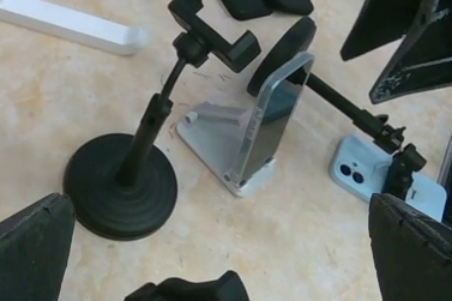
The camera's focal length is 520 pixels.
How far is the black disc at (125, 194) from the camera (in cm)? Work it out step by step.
Physical size: about 11.1 cm
Opposite edges: (99, 136), (144, 235)
Size in pixels = sqrt((144 - 99)^2 + (235 - 136)^2) = 109 px
Distance = focal length * physical size / size in pixels = 520 * 11.1 / 109 = 53.0 cm
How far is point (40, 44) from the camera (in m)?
0.570
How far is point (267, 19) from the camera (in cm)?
72.8
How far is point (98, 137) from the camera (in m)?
0.525
